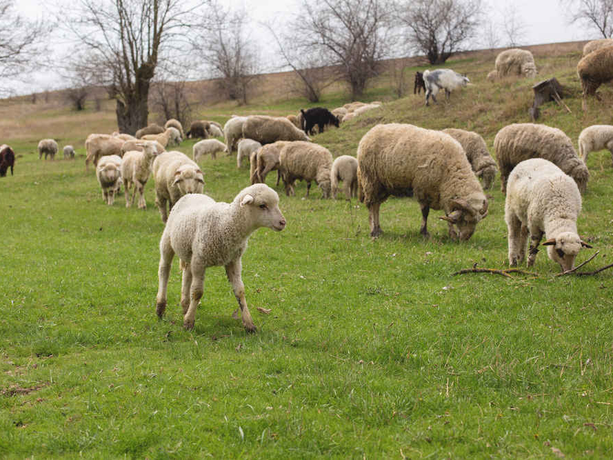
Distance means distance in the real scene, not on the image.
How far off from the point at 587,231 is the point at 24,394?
389 inches

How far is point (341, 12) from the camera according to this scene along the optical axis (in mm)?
41306

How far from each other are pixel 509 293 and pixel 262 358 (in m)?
3.62

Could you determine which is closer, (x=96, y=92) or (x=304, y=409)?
(x=304, y=409)

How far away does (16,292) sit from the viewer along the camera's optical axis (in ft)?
23.3

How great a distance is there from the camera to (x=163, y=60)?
97.6 ft

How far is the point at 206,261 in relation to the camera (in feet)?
18.6

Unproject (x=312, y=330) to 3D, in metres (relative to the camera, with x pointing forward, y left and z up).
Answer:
(5.83, -0.07, -1.18)

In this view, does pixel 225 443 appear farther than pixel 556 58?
No

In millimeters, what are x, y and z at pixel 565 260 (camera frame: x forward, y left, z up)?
(7032, -3743, -438)

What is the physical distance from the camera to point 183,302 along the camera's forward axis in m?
6.31

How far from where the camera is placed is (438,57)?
48051 mm

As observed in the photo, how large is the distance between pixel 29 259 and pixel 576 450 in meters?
9.06

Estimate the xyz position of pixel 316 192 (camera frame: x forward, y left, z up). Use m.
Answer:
(17.53, -0.35, 1.32)

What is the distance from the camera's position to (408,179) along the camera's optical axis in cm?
1014

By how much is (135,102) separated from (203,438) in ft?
103

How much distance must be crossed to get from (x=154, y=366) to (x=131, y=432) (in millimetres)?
1144

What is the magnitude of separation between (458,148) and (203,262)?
253 inches

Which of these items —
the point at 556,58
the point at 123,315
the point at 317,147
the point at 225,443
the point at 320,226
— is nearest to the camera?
the point at 225,443

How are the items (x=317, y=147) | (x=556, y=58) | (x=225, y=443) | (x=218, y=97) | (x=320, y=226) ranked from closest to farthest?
(x=225, y=443)
(x=320, y=226)
(x=317, y=147)
(x=556, y=58)
(x=218, y=97)

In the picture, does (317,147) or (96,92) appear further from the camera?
(96,92)

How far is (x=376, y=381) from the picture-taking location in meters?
4.28

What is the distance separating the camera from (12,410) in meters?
4.02
